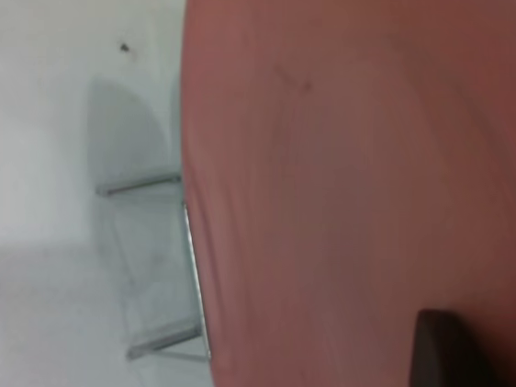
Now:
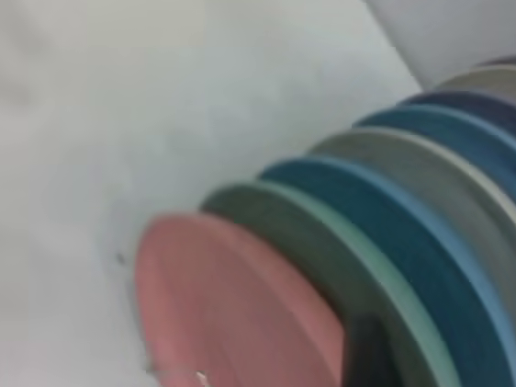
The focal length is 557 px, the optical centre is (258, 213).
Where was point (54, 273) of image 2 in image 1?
[39, 43]
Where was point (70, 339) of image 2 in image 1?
[35, 130]
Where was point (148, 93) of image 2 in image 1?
out of view
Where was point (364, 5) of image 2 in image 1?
out of view
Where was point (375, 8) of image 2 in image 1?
out of view
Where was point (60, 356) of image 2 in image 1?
[17, 145]
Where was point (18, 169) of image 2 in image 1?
out of view
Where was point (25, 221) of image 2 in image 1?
out of view
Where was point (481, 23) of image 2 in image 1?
out of view
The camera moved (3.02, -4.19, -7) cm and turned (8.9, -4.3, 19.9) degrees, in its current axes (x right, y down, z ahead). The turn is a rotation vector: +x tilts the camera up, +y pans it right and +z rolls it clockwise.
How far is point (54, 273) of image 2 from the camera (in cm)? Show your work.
Match in image 1: (39, 43)
Lens distortion: small
Without the rotation = (39, 43) rotated by (-8.9, 4.3, -19.9) degrees = (62, 208)
Shift in y = 208 - 273 = -65 px
Pixels from centre = 208 - 213 = -5 px
Depth = (focal length * move down - pixels from centre * move ahead) / shift = (557 * (-4.19) - (-5) * (-7)) / (-65) = (-2333.83 - 35) / (-65) = -2368.83 / (-65) = 36.4 cm
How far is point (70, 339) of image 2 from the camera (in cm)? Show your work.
Match in image 1: (35, 130)
Lens distortion: small
Without the rotation = (35, 130) rotated by (-8.9, 4.3, -19.9) degrees = (82, 288)
Shift in y = 288 - 339 = -51 px
Pixels from centre = 288 - 213 = 75 px
Depth = (focal length * move down - pixels from centre * move ahead) / shift = (557 * (-4.19) - 75 * (-7)) / (-51) = (-2333.83 - (-525)) / (-51) = -1808.83 / (-51) = 35.5 cm
